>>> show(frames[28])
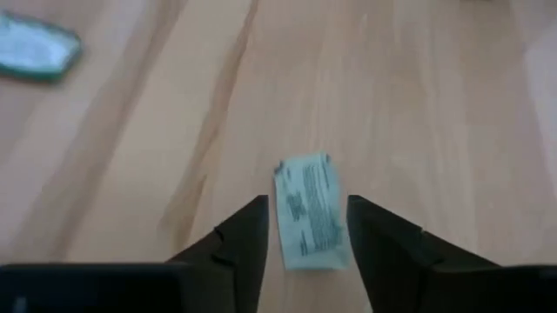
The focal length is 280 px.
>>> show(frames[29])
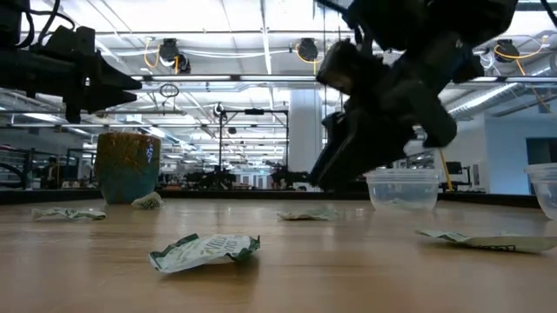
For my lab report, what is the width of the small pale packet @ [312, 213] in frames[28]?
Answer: 32 mm
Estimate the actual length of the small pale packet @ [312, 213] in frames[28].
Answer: 56 mm
